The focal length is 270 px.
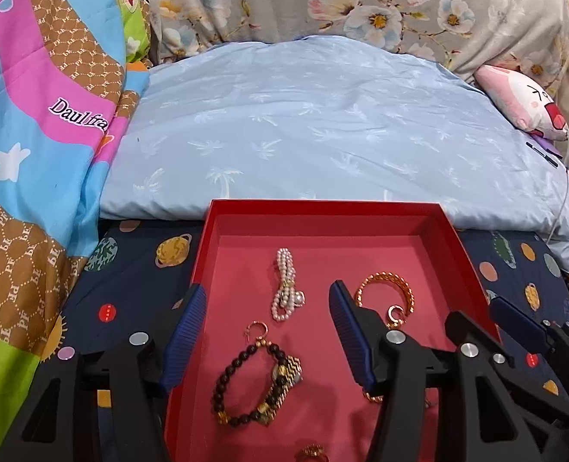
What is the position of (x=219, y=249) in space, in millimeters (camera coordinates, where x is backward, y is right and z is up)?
(-260, -65, -19)

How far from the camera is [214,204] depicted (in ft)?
0.798

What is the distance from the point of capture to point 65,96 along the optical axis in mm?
274

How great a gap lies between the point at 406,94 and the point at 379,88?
0.080 m

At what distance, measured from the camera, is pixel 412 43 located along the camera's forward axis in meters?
0.730

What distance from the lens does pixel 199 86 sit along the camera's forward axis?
0.492 metres

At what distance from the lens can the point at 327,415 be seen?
161 mm

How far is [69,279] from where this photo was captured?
0.712 ft

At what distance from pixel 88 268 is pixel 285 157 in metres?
0.271

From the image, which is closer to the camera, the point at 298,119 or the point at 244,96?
the point at 298,119

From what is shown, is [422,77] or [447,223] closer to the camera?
[447,223]

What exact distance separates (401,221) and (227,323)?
0.662 feet

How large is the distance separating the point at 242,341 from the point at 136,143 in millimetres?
305

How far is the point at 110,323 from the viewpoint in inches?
7.76

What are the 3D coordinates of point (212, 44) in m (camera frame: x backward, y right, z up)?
(-0.775, -0.256, 0.688)

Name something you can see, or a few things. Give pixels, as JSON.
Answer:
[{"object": "small hoop earring", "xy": [395, 316]}, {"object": "gold watch band", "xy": [287, 381]}, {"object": "dark bead bracelet", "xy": [242, 385]}]

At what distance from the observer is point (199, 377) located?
175 millimetres

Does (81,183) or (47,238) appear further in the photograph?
(81,183)
